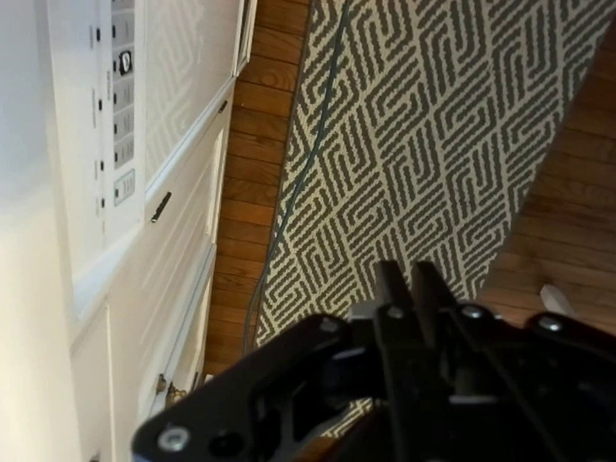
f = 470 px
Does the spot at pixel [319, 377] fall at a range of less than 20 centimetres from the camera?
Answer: yes
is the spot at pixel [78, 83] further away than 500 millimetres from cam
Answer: no
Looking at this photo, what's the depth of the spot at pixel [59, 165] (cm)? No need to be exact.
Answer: 23 centimetres
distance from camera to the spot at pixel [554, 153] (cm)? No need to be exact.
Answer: 104 centimetres
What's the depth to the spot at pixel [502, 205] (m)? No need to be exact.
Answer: 1.11 metres
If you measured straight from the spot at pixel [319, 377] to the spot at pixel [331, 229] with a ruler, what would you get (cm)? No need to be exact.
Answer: 103 centimetres
